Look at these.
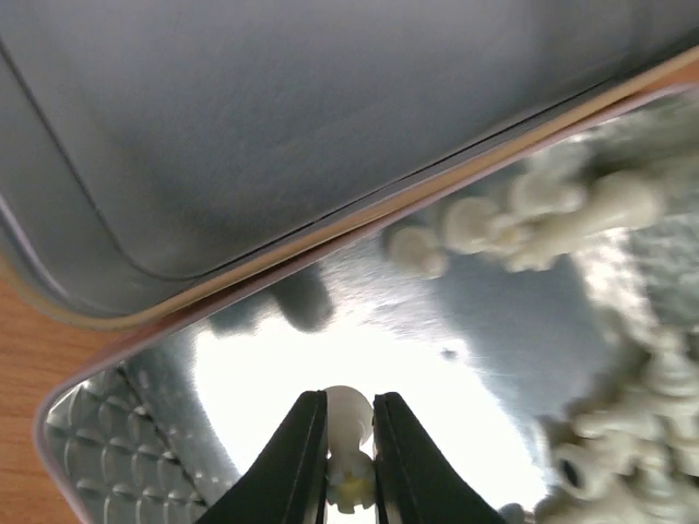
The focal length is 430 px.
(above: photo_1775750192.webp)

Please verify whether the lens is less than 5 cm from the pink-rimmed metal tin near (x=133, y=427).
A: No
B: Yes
A
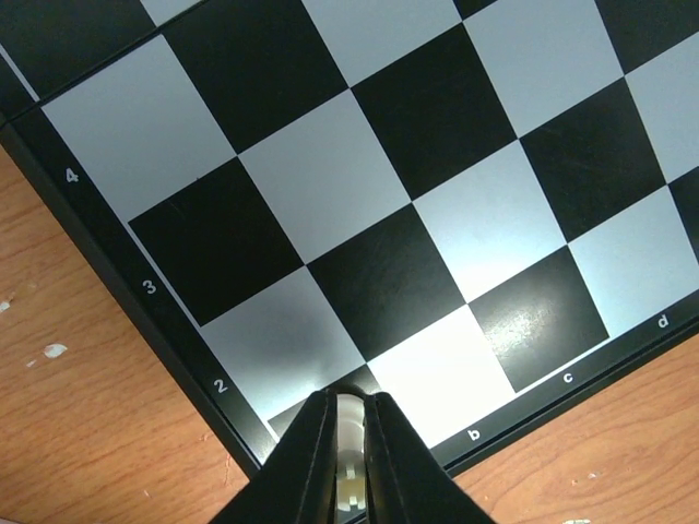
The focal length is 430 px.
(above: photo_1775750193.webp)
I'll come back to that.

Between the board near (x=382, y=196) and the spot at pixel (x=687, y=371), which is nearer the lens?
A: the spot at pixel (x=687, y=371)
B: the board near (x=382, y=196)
B
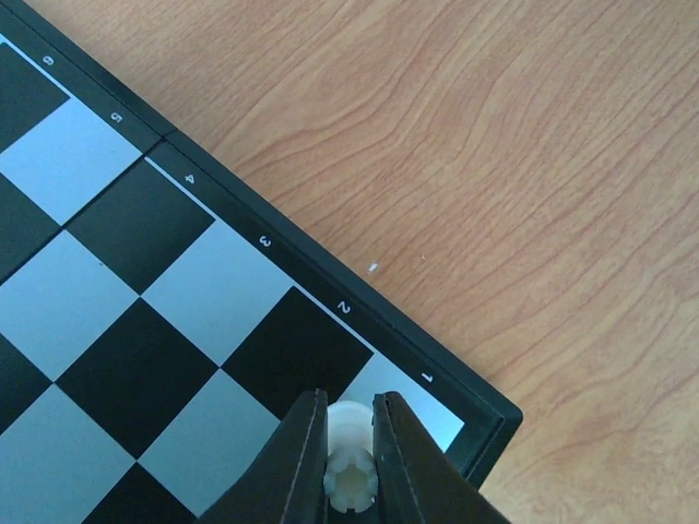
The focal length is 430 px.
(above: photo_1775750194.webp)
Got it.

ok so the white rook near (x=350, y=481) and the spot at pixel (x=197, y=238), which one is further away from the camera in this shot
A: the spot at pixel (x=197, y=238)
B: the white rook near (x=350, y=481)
A
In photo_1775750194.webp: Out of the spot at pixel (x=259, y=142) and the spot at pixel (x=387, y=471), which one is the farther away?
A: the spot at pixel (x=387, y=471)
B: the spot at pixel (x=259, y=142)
B
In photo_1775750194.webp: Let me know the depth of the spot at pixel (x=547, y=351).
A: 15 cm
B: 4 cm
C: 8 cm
A
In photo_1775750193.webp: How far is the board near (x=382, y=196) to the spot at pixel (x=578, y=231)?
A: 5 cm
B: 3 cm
A
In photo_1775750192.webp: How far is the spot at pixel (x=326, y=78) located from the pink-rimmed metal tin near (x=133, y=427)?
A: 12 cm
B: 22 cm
A
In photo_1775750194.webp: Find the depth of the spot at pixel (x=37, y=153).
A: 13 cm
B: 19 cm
A
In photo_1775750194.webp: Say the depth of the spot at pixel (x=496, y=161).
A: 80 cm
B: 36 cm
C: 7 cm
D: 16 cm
D
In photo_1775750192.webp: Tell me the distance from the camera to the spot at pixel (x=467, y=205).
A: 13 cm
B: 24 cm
A
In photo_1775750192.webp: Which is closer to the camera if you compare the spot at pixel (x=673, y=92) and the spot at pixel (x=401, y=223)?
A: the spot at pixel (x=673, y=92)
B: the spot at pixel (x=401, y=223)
A
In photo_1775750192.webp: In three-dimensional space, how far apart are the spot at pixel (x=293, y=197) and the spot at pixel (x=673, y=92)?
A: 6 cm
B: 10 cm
B
